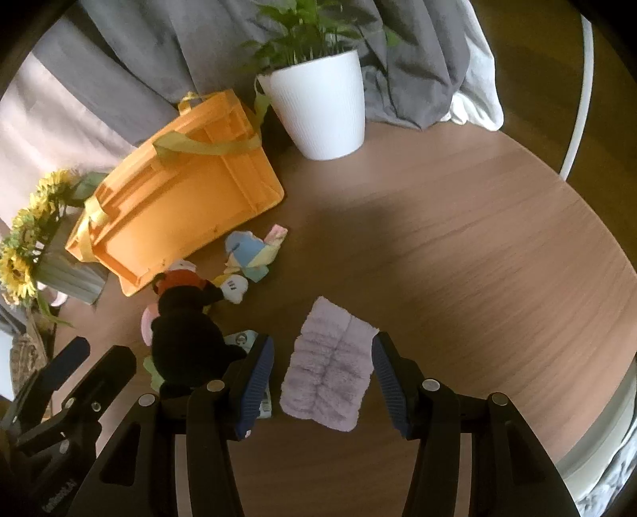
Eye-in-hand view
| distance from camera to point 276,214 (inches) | 11.7 |
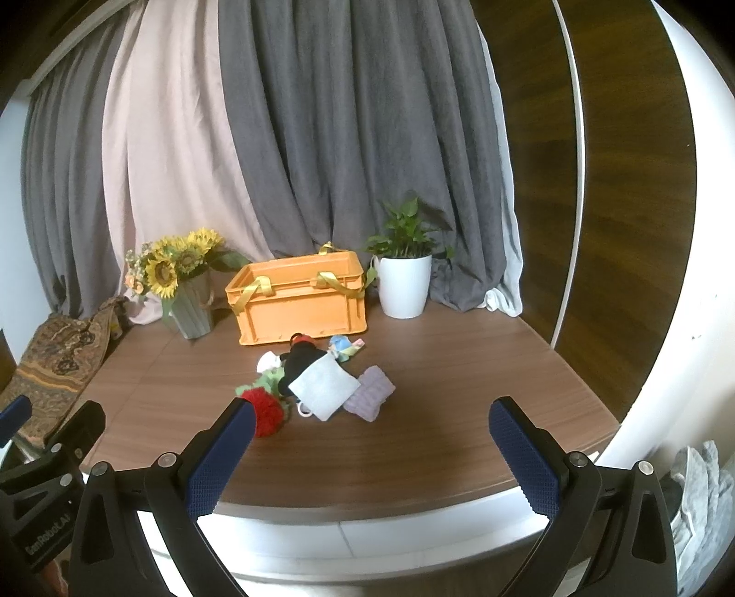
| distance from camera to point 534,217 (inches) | 21.1 |
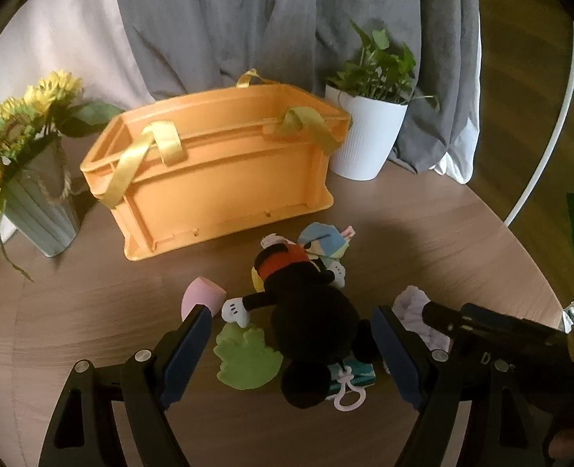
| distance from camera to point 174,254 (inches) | 10.7 |
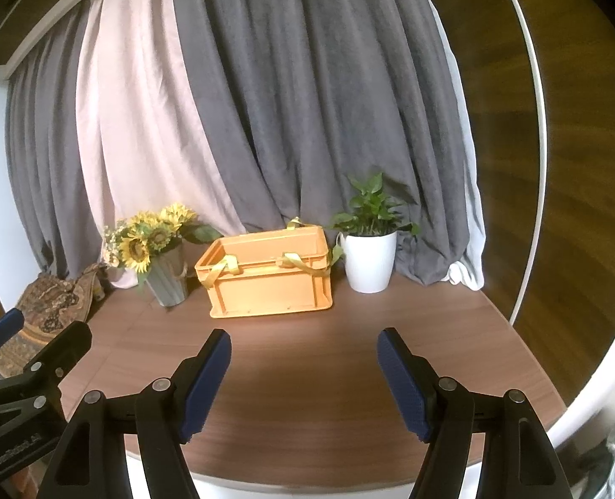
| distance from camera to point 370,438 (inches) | 11.1 |
